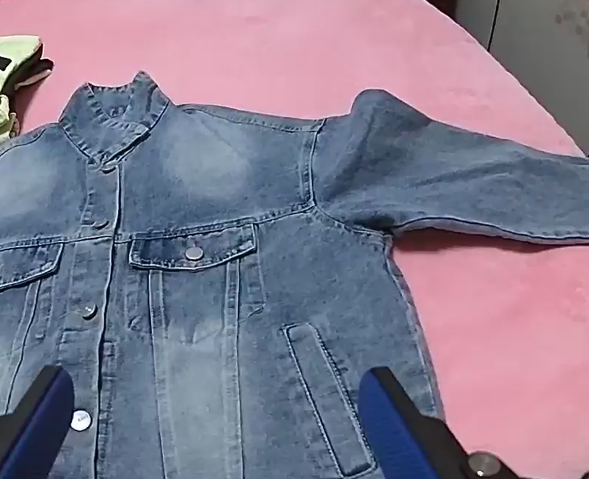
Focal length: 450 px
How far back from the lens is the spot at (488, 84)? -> About 65.8 centimeters.
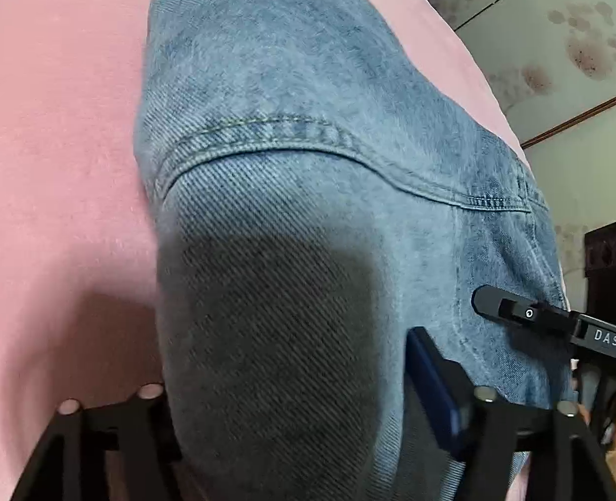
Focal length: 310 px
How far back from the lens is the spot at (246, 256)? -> About 6.1 centimeters.
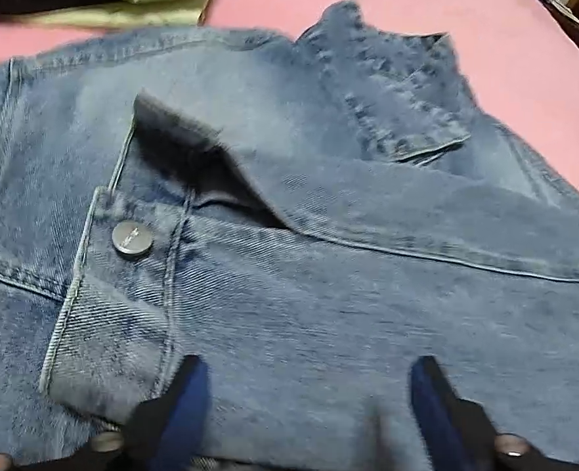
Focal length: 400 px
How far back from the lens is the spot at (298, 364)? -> About 15.5 centimeters.
